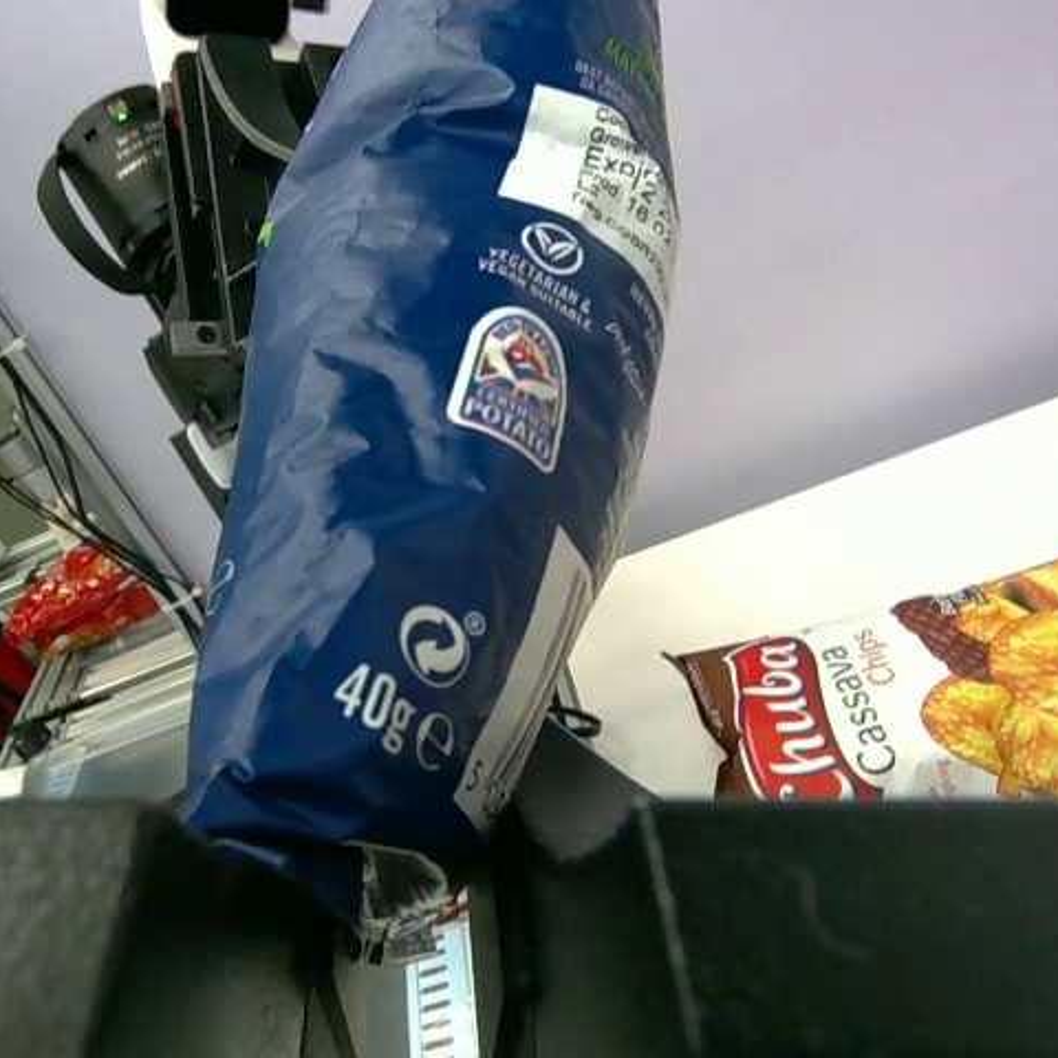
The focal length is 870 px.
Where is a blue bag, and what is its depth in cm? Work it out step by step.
Location: (470, 232)
Endpoints: (240, 431), (633, 488)
Span in the image = √((633 − 240)² + (488 − 431)²) = 397 px
Physical span ≈ 4.6 cm
Depth = focal length × physical span ÷ span in the image = 870 × 4.6 ÷ 397 = 10.1 cm
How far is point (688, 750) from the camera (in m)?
0.58
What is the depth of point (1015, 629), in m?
0.46
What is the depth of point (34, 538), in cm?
136.5
